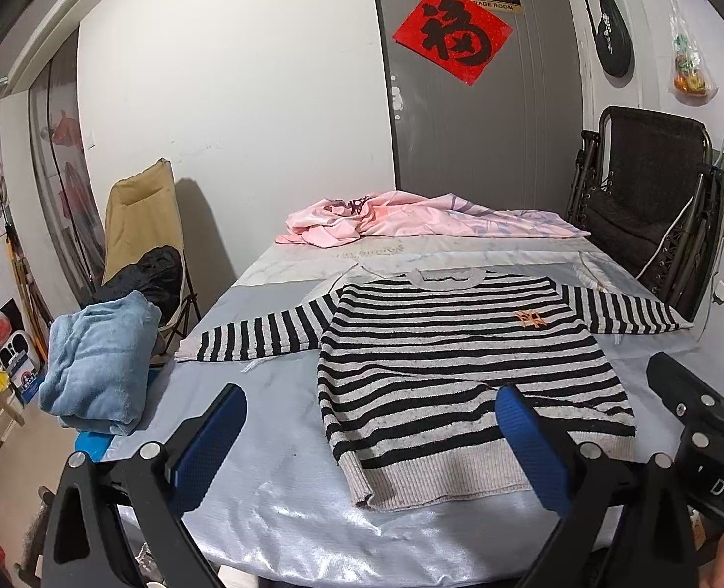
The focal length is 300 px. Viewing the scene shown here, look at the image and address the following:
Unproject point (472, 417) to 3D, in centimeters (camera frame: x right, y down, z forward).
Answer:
(12.2, 13.5, 29.9)

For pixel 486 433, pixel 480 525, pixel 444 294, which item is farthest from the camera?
pixel 444 294

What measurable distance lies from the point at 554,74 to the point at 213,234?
1.600 m

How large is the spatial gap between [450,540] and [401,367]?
239mm

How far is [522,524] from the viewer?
0.606ft

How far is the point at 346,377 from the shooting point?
398 millimetres

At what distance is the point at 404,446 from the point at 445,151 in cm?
103.2

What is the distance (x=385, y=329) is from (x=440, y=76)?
3.121 feet

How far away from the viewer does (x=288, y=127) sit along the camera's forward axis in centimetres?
99.2

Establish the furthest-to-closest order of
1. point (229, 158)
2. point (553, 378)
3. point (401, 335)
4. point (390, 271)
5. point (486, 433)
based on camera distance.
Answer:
point (229, 158) → point (390, 271) → point (401, 335) → point (553, 378) → point (486, 433)

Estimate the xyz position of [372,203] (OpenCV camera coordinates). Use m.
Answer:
(0.031, -0.286, 0.927)

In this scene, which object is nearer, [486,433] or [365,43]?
[486,433]

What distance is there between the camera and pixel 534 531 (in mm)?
174

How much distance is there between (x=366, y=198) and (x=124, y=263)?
107.8 centimetres

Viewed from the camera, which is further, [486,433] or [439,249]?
[439,249]

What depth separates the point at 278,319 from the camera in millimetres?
552

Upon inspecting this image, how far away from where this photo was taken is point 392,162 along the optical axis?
3.399 feet

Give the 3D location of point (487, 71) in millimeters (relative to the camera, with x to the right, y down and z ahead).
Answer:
(449, -820, 815)

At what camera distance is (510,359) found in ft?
1.241

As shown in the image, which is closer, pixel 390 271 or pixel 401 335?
pixel 401 335

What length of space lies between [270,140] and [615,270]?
3.945 feet

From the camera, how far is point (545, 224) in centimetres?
80.7

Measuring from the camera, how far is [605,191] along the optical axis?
0.786 m
